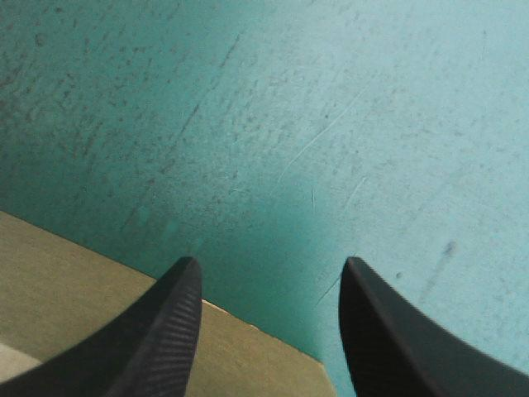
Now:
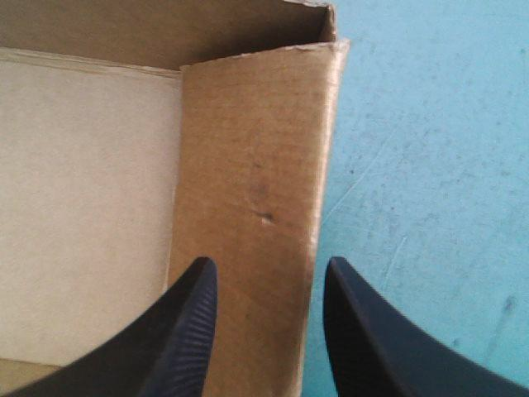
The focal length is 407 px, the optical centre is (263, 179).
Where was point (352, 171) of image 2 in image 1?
[327, 116]
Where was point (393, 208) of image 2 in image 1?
[357, 151]
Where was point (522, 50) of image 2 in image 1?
[484, 32]
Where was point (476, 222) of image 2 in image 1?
[428, 173]
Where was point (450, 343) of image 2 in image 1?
[394, 277]
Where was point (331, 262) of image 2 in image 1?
on the gripper
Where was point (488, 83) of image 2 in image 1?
[451, 55]
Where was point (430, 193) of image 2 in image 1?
[391, 142]
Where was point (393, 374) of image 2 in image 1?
on the gripper
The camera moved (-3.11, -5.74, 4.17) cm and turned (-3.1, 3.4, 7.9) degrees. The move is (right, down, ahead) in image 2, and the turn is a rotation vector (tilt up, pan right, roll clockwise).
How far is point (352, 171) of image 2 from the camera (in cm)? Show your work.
In image 1: (327, 116)
Lens distortion: small
Without the rotation = (327, 116) rotated by (3.1, -3.4, -7.9) degrees = (292, 87)
Shift in y = 87 - 171 = -84 px
Pixels from centre = 87 - 179 = -92 px
Depth = (focal length * move down - pixels from centre * move ahead) / shift = (407 * (-5.74) - (-92) * 4.17) / (-84) = (-2336.18 - (-383.64)) / (-84) = -1952.54 / (-84) = 23.2 cm
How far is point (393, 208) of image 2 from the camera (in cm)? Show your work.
In image 1: (357, 151)
Lens distortion: small
Without the rotation = (357, 151) rotated by (3.1, -3.4, -7.9) degrees = (326, 118)
Shift in y = 118 - 208 = -90 px
Pixels from centre = 118 - 179 = -61 px
Depth = (focal length * move down - pixels from centre * move ahead) / shift = (407 * (-5.74) - (-61) * 4.17) / (-90) = (-2336.18 - (-254.37)) / (-90) = -2081.81 / (-90) = 23.1 cm
